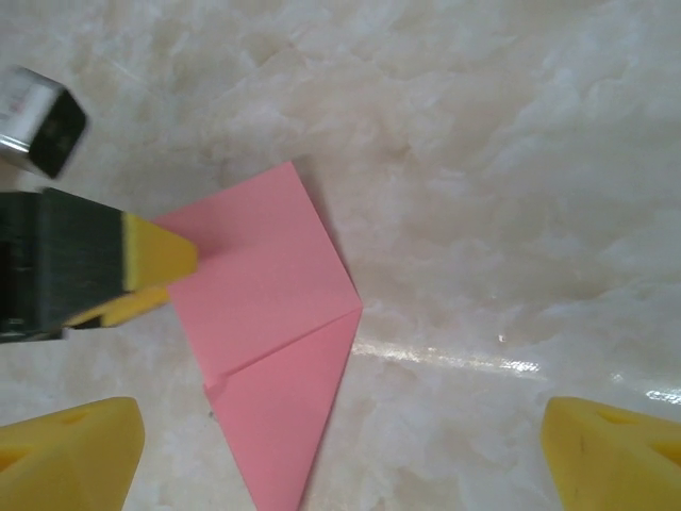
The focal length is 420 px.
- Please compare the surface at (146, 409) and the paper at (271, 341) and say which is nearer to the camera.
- the paper at (271, 341)
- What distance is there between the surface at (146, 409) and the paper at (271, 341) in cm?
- approximately 11.7 centimetres
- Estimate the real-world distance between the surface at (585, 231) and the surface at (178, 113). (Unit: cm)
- approximately 30.0 centimetres
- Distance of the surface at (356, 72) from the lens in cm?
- approximately 26.1 centimetres
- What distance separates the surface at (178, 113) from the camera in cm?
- approximately 33.2 centimetres
